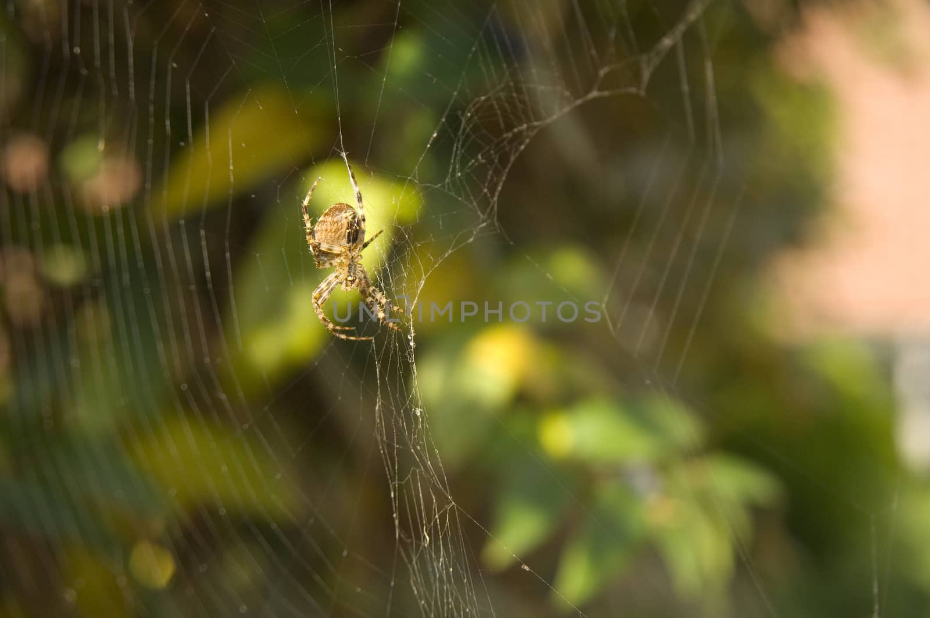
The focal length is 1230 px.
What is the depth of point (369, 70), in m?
0.35
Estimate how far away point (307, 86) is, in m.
0.36
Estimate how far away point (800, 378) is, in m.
0.48
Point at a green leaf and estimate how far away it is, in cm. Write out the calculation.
Pixel: (246, 144)
Opposite edges: (153, 206), (323, 97)
Size in the image = sqrt((323 - 153)^2 + (206 - 97)^2) = 202 px
Physical size ≈ 6.1 cm
Distance from the camera = focal length * physical size / size in the image = 1230 * 6.1 / 202 = 37.1 cm
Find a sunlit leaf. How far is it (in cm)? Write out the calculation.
Pixel: (216, 468)
Opposite edges: (136, 440), (300, 502)
Size in the image = sqrt((300 - 136)^2 + (502 - 440)^2) = 175 px
Physical size ≈ 5.9 cm
Distance from the camera = focal length * physical size / size in the image = 1230 * 5.9 / 175 = 41.5 cm
